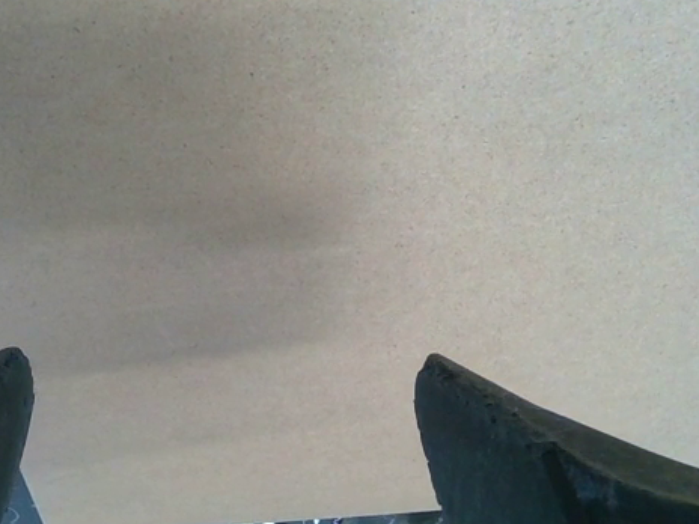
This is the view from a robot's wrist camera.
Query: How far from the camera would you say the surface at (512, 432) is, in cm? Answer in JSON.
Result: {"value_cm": 10.3}
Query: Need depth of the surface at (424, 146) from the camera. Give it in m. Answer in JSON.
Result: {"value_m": 0.166}
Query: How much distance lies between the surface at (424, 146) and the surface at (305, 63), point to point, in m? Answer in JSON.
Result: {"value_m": 0.038}
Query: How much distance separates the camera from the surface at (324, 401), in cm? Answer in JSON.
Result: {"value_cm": 23.0}
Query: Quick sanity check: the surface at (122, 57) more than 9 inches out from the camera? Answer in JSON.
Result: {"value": false}
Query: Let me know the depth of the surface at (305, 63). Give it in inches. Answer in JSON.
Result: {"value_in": 5.6}
